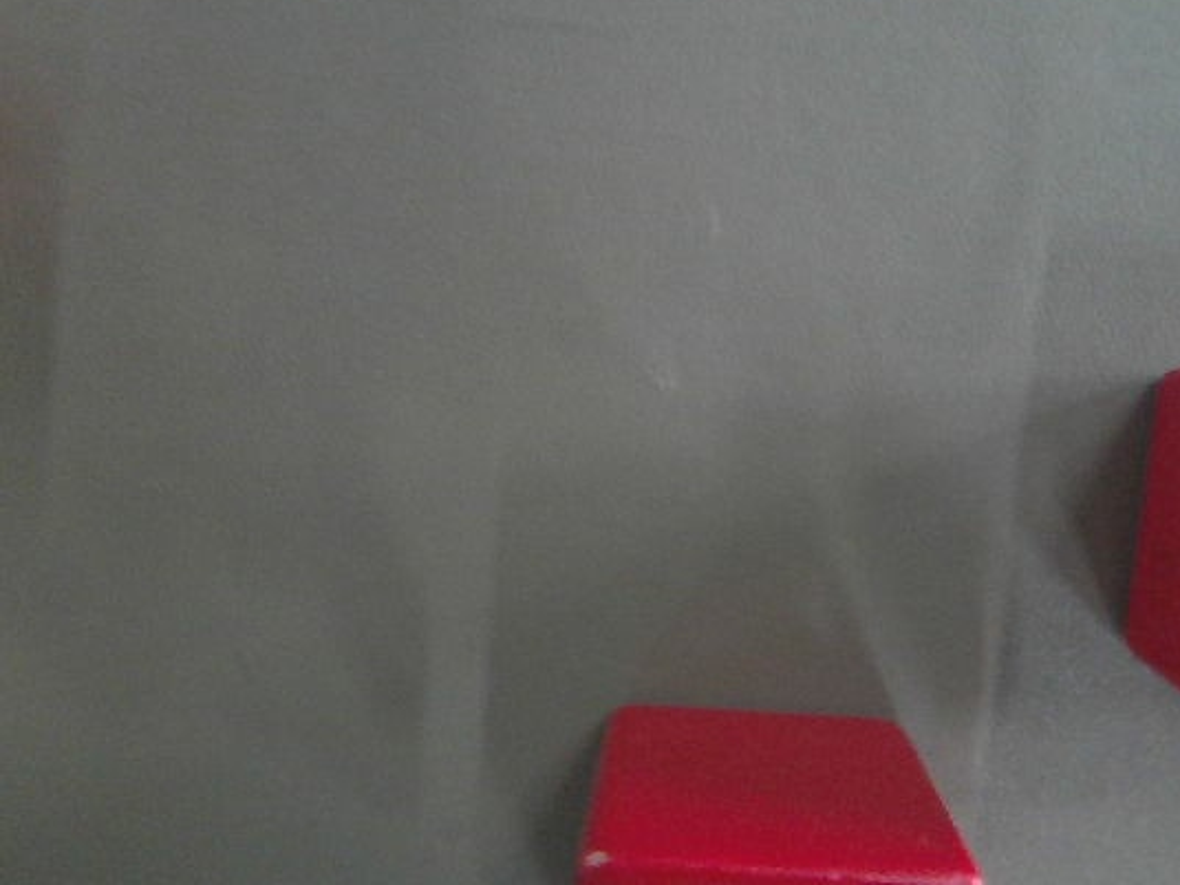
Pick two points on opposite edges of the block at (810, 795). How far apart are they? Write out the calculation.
True size ≈ 4.9 cm
Endpoints: (594, 795), (936, 795)
Apparent size = 936 − 594 = 342 px
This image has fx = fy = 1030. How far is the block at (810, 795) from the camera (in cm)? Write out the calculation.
Depth = focal length × true size / apparent size = 1030 × 4.9 / 342 = 14.8 cm
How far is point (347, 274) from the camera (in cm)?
17.2
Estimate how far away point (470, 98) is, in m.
0.171
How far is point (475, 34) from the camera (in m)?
0.171
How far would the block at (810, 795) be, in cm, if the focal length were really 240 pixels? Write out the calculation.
Depth = focal length × true size / apparent size = 240 × 4.9 / 342 = 3.4 cm
